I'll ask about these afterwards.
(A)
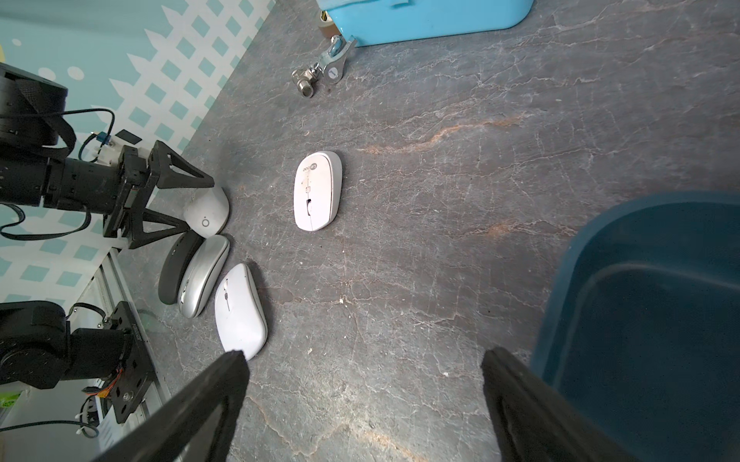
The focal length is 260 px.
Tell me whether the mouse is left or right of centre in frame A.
left
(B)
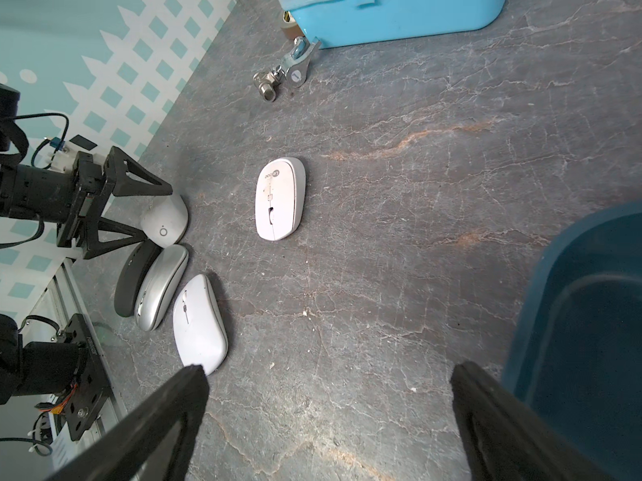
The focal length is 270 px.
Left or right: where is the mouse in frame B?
left
